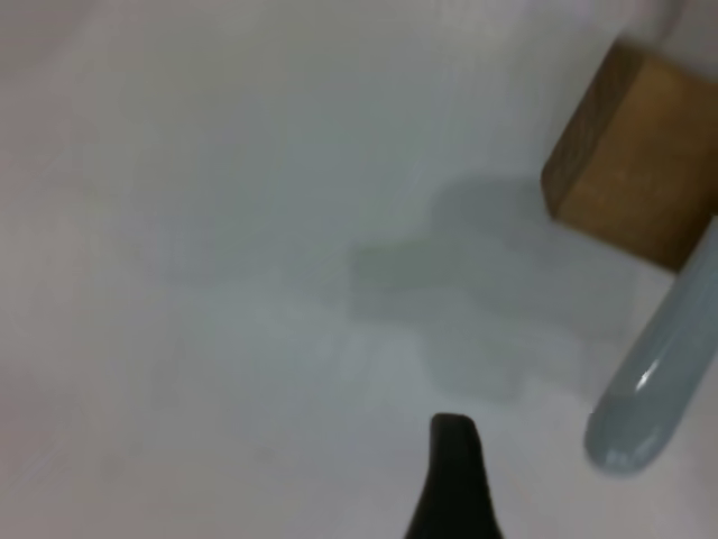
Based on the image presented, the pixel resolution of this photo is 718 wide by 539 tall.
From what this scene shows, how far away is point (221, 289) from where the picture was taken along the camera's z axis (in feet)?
0.61

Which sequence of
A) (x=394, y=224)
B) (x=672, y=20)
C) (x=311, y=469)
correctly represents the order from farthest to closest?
1. (x=311, y=469)
2. (x=394, y=224)
3. (x=672, y=20)

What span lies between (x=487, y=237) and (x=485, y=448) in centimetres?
6.3

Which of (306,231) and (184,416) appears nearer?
(306,231)

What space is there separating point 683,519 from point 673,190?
0.369ft

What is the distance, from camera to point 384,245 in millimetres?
173

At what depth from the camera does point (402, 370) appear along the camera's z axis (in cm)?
18.6

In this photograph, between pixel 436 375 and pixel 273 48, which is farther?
pixel 436 375

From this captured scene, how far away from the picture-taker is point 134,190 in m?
0.18

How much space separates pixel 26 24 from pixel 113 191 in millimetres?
44

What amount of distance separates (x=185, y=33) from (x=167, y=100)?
17 mm

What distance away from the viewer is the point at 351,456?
200mm

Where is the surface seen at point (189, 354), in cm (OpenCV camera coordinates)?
(-4.7, 2.3, 19.6)

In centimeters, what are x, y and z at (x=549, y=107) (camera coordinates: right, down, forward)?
(4.4, -3.8, 15.4)

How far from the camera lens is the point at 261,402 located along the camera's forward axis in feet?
0.65

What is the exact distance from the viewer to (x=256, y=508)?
0.21m

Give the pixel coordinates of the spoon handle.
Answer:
(655, 382)

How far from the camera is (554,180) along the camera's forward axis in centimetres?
14.2
